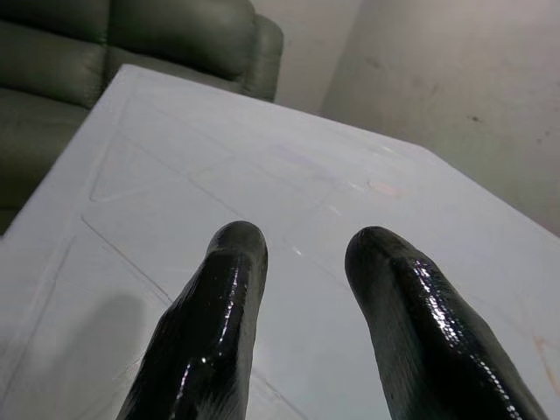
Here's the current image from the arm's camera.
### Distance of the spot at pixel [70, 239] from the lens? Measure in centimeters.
Roughly 21.5 cm.

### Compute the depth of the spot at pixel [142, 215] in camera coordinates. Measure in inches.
Estimated at 10.3 in.

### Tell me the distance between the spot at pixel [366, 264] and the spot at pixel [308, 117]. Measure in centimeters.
Estimated: 73.3 cm.

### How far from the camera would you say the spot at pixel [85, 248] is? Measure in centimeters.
Somewhere near 21.2 cm.

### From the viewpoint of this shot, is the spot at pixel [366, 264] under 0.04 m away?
no

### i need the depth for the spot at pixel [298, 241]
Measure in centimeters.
Its depth is about 30.7 cm.

